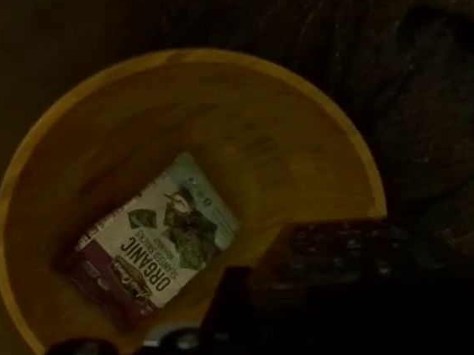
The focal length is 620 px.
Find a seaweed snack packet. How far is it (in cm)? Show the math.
Position in the image: (159, 239)
Endpoints: (92, 299), (212, 188)
Apparent size = √((212 - 92)² + (299 - 188)²) = 163 px
Real size ≈ 13.6 cm
Distance = focal length × real size / apparent size = 620 × 13.6 / 163 = 51.7 cm
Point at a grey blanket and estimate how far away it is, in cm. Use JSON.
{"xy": [397, 6], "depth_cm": 38.1}
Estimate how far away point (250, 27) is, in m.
0.450
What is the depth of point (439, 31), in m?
0.410
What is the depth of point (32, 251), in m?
0.469
